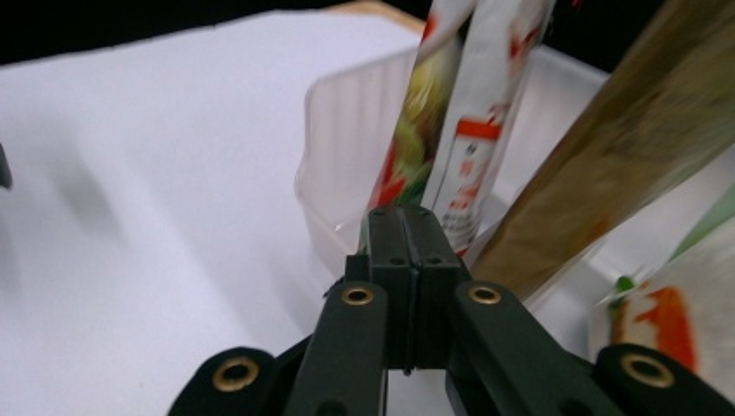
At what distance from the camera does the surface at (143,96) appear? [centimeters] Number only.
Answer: 31.3
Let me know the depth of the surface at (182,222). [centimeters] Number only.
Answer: 22.4
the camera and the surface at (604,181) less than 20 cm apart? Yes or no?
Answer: yes
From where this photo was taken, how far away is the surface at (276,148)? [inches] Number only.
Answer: 11.0
